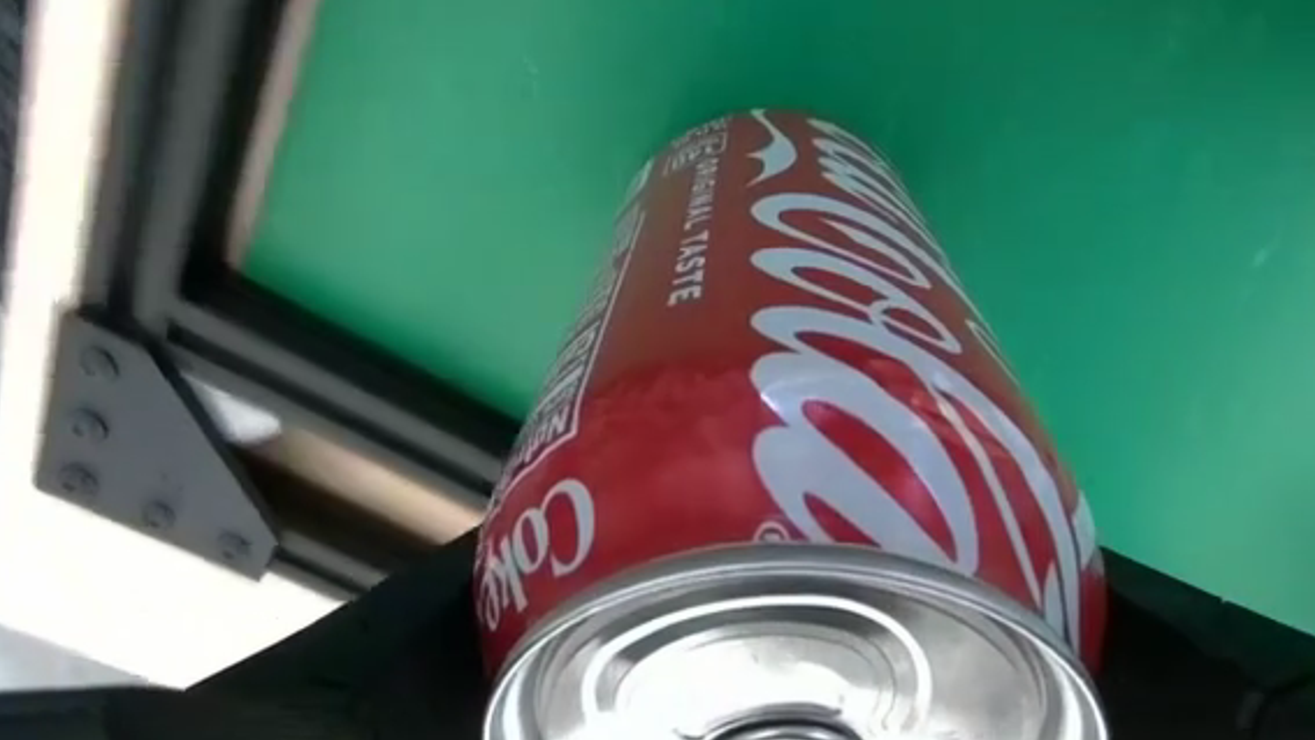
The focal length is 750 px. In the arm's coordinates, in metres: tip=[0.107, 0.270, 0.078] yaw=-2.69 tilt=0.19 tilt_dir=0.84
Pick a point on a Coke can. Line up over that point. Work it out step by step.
Coke can: pixel (803, 474)
Going straight down, the gripper lands at: (763, 544)
Error right in the image ≈ 0.005 m
Error up in the image ≈ 0.027 m
Image right, in the arm's axes = (cos(yaw), sin(yaw)) = (cos(-2.69), sin(-2.69)) = (-0.900, -0.436)
Image up, in the arm's axes = (-sin(yaw), cos(yaw)) = (0.436, -0.900)
Move = error right · image right + error up · image up = 0.005 · (-0.900, -0.436) + 0.027 · (0.436, -0.900) = (0.007, -0.026) m
Goal = tip + move = (0.107, 0.270) + (0.007, -0.026) = (0.114, 0.244) m
Distance to move = √(0.007² + (-0.026)²) = 0.027 m
Lined up to begin with (within 0.02 m)? 0.027 ≥ 0.02, so no
